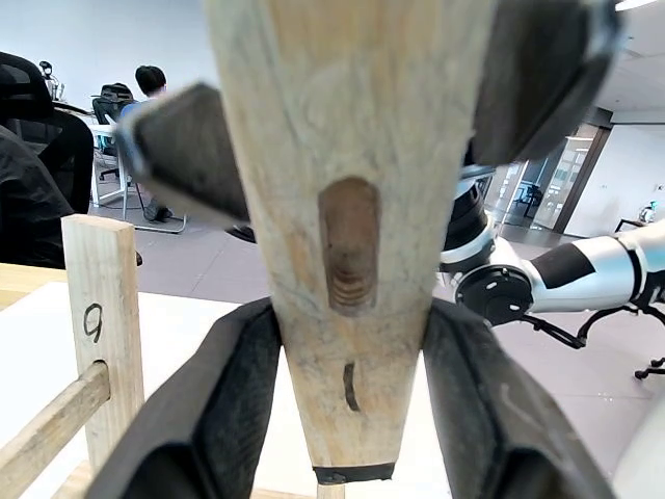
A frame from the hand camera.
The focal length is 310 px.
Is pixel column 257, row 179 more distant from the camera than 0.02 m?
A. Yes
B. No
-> A. Yes
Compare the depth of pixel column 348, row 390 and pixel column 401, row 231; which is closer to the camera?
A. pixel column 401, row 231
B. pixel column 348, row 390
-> A. pixel column 401, row 231
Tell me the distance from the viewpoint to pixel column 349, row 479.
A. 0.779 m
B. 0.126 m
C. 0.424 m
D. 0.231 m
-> B. 0.126 m
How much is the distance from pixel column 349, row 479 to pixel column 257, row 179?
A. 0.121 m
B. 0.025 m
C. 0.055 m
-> A. 0.121 m
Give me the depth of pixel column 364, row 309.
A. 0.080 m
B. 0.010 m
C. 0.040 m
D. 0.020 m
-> A. 0.080 m
